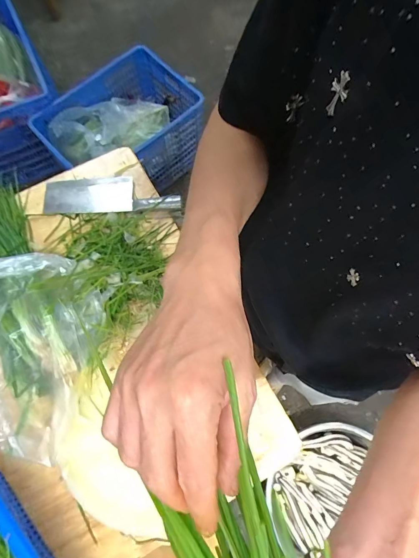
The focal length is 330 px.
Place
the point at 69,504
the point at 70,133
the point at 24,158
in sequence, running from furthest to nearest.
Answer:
the point at 24,158 > the point at 70,133 > the point at 69,504

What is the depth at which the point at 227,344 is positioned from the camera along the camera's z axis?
0.653 feet

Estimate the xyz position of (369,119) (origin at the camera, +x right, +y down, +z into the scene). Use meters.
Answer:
(0.100, -0.099, 0.208)

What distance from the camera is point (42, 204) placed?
2.572ft

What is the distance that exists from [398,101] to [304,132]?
0.272ft

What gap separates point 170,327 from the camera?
212mm

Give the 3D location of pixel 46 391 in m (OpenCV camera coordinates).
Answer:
(-0.304, 0.210, 0.624)

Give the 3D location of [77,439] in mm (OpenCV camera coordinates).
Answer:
(-232, 282, 587)

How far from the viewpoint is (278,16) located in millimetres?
244

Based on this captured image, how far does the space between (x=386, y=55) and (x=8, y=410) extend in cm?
73.7

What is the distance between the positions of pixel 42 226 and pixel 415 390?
0.756 metres

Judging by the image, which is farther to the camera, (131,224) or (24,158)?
(24,158)

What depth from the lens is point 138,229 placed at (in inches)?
28.96

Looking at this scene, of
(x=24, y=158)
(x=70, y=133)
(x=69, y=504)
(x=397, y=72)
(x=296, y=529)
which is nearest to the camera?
(x=397, y=72)

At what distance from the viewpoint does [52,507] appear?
60.0 cm

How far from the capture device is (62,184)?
780 millimetres

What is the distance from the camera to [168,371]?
18.5 cm

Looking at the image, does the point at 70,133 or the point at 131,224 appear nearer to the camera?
the point at 131,224

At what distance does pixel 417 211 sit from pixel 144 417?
0.701 feet

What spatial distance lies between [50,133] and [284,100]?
4.341ft

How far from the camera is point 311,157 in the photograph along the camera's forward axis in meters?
0.261

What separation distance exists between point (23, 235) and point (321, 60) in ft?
2.287
